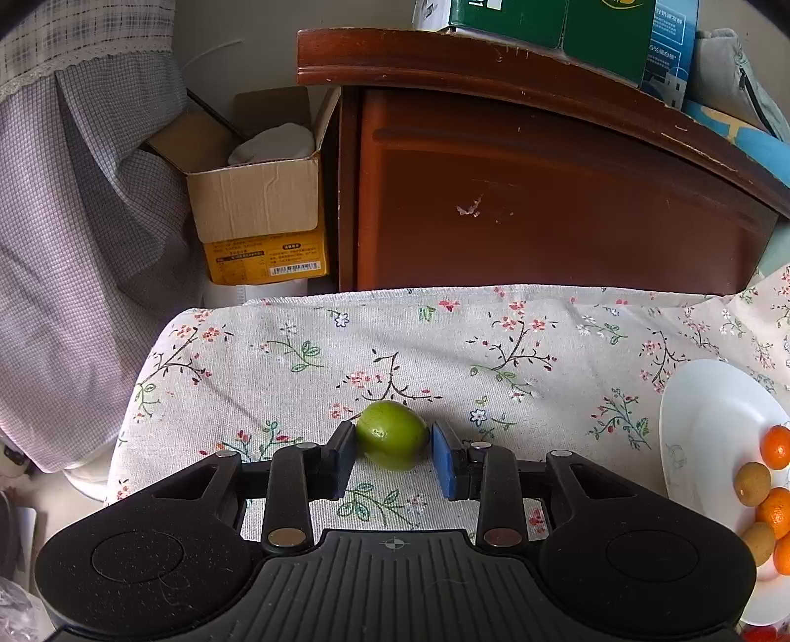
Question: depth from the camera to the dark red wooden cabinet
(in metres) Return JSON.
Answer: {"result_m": 0.199}

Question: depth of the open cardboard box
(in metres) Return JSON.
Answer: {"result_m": 0.295}

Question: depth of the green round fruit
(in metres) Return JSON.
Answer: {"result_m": 0.139}

